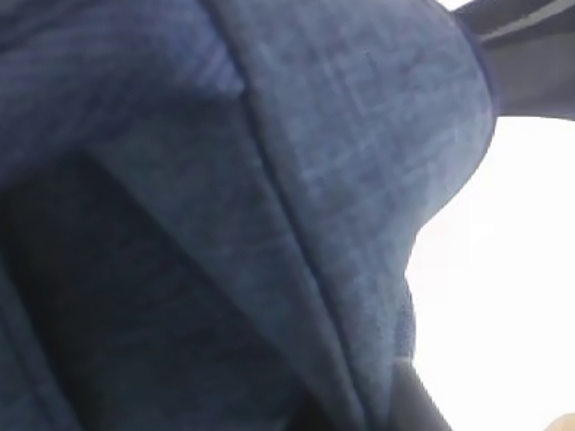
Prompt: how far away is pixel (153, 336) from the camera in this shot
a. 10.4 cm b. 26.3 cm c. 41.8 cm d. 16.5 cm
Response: a.

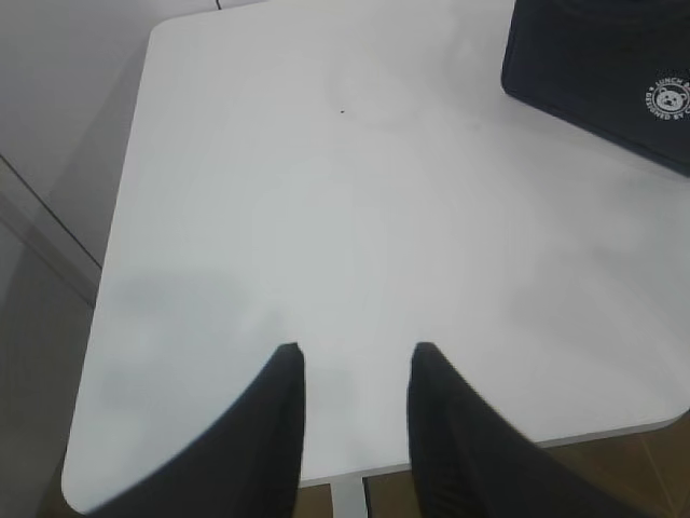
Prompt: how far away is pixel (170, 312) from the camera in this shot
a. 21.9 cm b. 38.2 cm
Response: b.

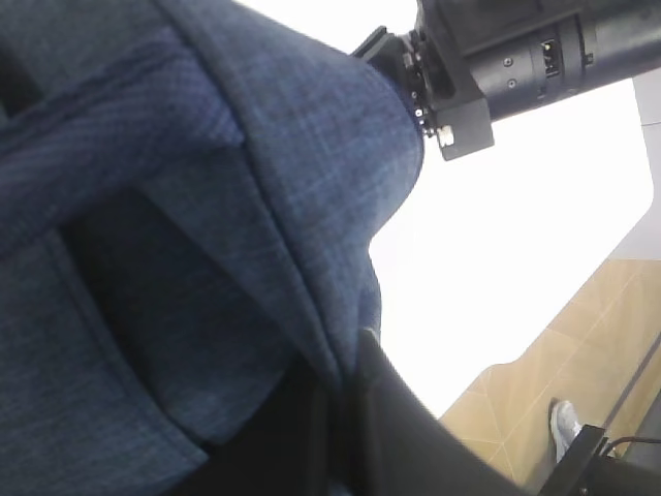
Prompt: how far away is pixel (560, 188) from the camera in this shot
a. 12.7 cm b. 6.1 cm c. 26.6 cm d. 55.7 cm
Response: d.

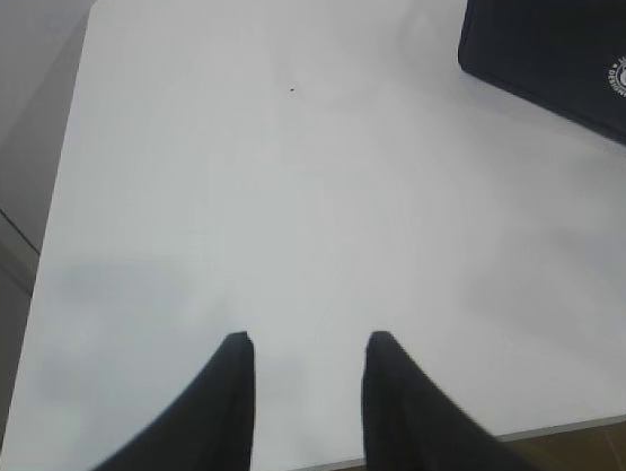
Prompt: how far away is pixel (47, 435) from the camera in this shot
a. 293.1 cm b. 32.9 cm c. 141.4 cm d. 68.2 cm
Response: b.

